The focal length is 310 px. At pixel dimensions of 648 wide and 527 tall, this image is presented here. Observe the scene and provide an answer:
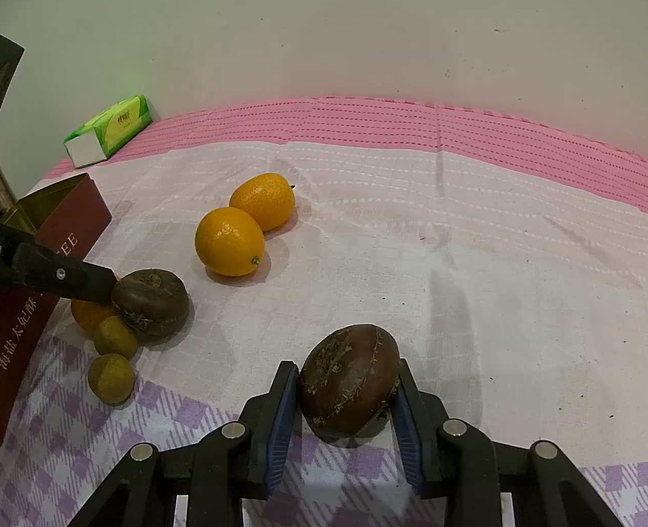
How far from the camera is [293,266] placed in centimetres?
17.0

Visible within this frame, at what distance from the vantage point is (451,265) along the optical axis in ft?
0.521

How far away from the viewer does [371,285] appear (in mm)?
155

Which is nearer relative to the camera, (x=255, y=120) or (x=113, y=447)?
(x=113, y=447)

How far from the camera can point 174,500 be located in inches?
2.35

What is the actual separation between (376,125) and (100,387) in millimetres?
321

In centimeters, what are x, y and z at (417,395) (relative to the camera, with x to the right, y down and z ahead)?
(2.9, 4.1, 8.9)

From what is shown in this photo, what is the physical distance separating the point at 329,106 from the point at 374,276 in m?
0.277

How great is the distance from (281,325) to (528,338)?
0.119 m

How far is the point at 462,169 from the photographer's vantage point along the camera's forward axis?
0.755 ft

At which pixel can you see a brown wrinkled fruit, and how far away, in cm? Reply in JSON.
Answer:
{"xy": [350, 381], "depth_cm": 9.1}

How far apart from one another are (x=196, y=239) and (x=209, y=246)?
1.2 centimetres

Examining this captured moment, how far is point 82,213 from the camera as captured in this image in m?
0.203

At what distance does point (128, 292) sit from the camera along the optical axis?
13.0 centimetres

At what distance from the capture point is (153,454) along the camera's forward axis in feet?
0.203

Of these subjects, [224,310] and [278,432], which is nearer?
[278,432]

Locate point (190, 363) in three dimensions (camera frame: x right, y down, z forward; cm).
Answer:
(-6.4, 4.6, 13.4)
